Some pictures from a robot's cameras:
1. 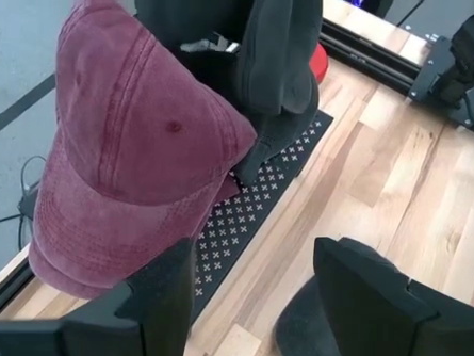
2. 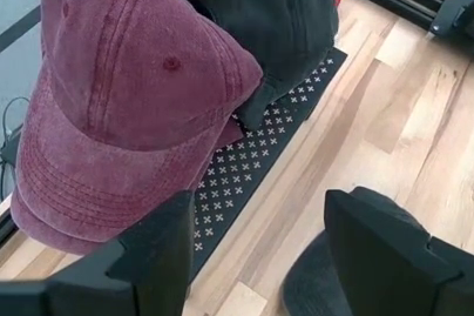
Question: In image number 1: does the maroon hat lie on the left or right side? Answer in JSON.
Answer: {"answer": "left"}

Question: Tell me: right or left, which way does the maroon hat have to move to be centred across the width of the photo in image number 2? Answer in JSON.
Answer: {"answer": "right"}

